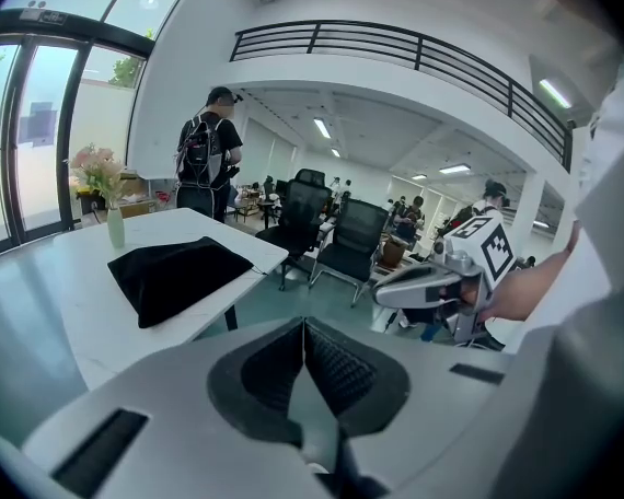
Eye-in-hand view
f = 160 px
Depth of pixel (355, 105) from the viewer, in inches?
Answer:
91.0 inches.
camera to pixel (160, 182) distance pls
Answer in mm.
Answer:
1664 millimetres.
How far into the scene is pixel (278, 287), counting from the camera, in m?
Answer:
1.632 metres.
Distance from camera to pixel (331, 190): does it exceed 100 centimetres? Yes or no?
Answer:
Yes.
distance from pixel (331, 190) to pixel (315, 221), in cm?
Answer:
37.1 centimetres.
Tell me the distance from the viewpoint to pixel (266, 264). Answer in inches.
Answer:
22.1 inches.
